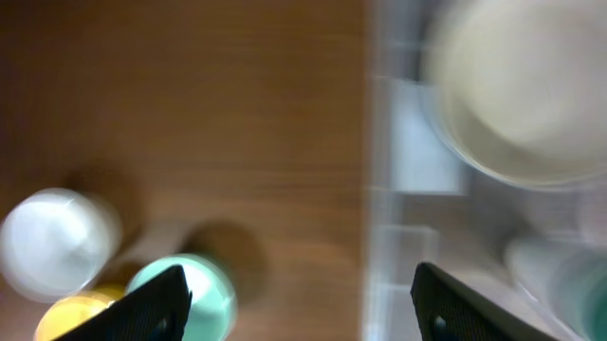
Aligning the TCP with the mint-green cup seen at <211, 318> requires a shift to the left.
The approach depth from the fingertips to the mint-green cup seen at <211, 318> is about 19 cm.
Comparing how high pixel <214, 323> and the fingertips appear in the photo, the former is lower.
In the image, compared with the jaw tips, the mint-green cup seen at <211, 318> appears lower.
